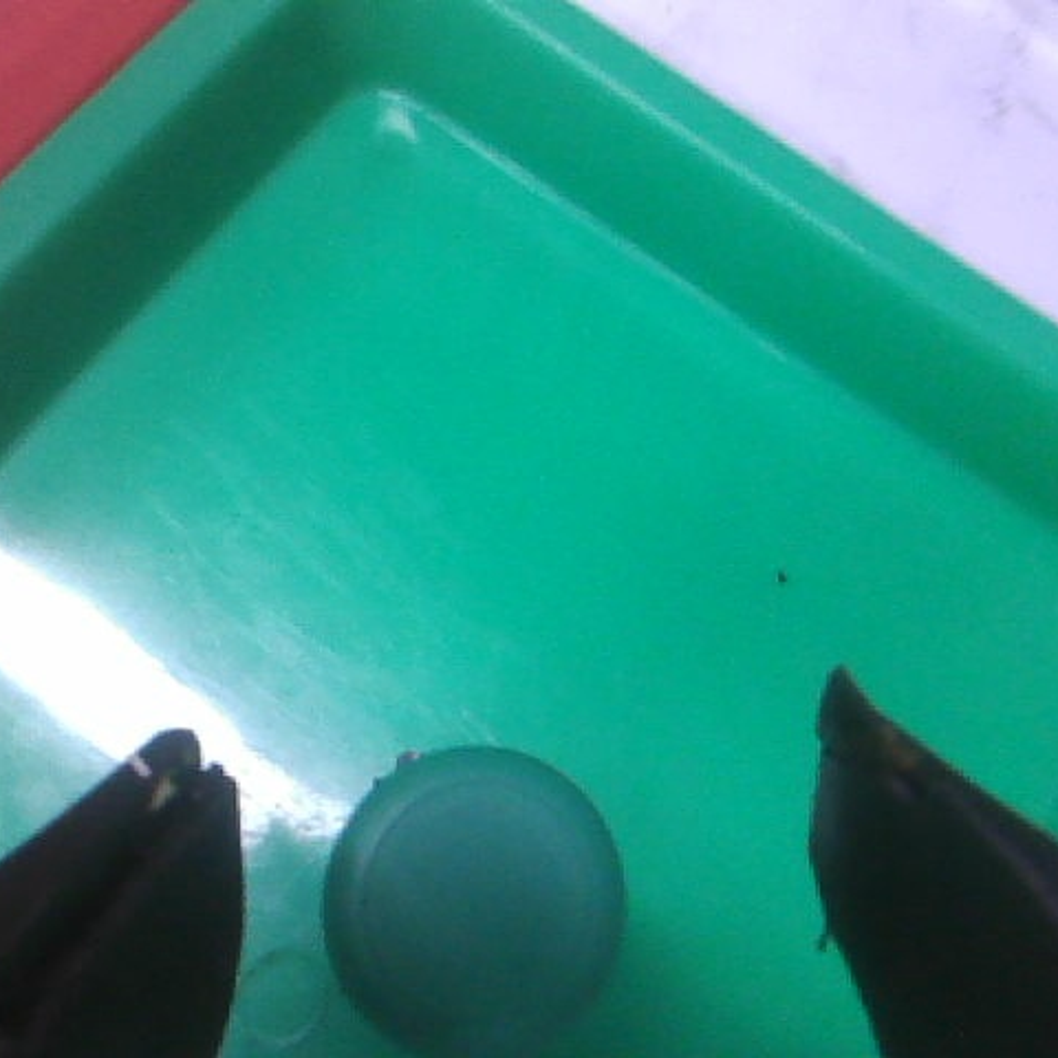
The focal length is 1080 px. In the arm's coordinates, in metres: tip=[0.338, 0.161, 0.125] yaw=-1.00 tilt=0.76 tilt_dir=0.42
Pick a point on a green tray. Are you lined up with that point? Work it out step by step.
Green tray: pixel (408, 384)
Where the gripper would land, going straight down: (501, 824)
Offset right in the picture ≈ -0.010 m
Offset up in the picture ≈ 0.101 m
Picture right, in the arm's axes = (cos(yaw), sin(yaw)) = (cos(-1.00), sin(-1.00)) = (0.540, -0.841)
Picture up, in the arm's axes = (-sin(yaw), cos(yaw)) = (0.841, 0.540)
Move = offset right × picture right + offset up × picture up = -0.010 × (0.540, -0.841) + 0.101 × (0.841, 0.540) = (0.080, 0.063) m
Target = tip + move = (0.338, 0.161) + (0.080, 0.063) = (0.418, 0.224) m
Length of the move = √(0.080² + 0.063²) = 0.102 m
Lined up (within 0.02 m)? 0.102 ≥ 0.02, so no
